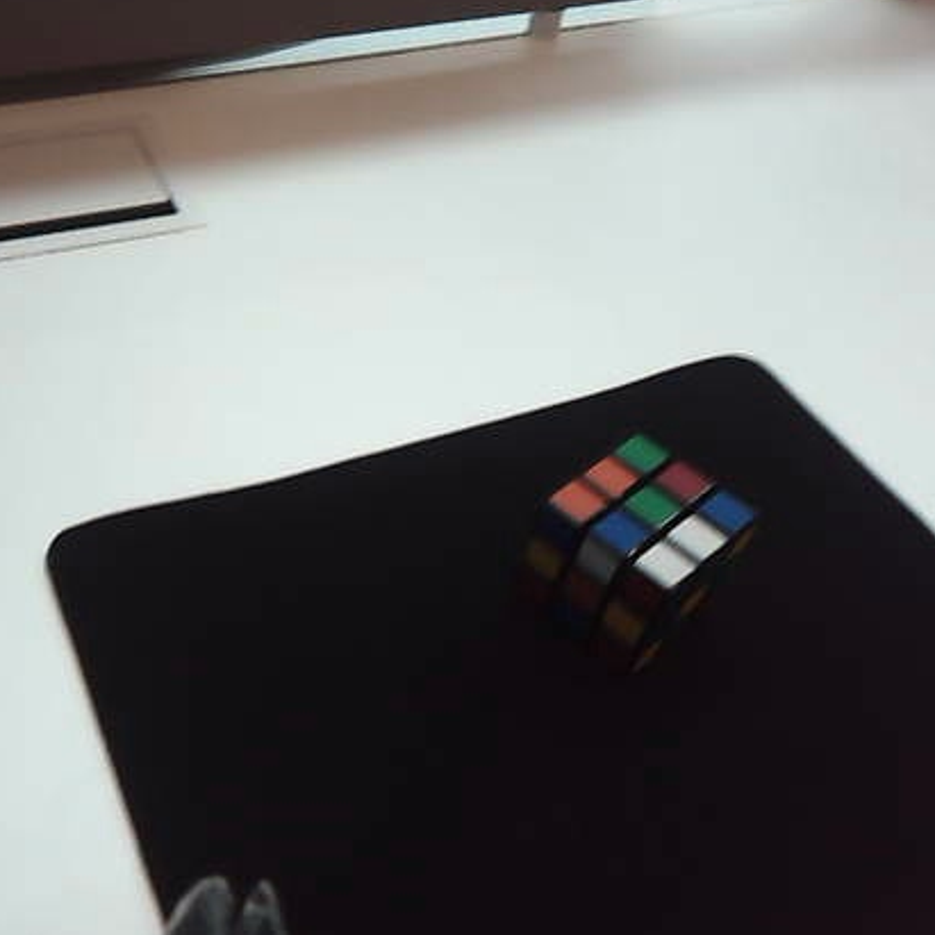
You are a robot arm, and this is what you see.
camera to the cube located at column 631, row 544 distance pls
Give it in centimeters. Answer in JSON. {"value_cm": 36.5}
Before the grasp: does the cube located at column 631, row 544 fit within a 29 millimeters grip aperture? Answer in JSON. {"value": false}
